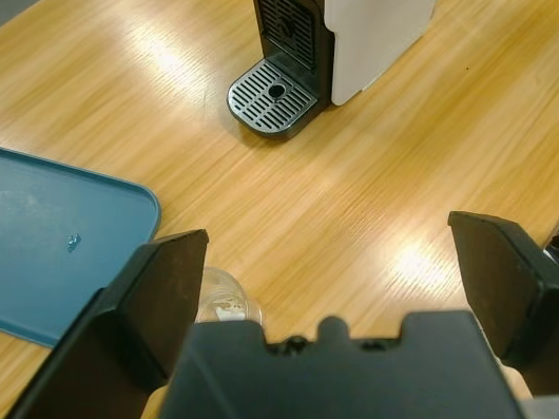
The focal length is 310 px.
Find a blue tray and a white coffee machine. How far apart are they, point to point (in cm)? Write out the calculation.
Blue tray: at (62, 227), depth ≈ 31.5 cm
White coffee machine: at (332, 33), depth ≈ 27.0 cm
Gap across the image ≈ 31.8 cm
Depth gap = 31.5 − 27.0 = 4.5 cm
Straight-line distance = √(gap across the image² + depth gap²) = √(31.8² + 4.5²) = 32.1 cm
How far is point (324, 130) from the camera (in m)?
0.363
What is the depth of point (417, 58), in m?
0.397
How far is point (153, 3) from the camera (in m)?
0.404
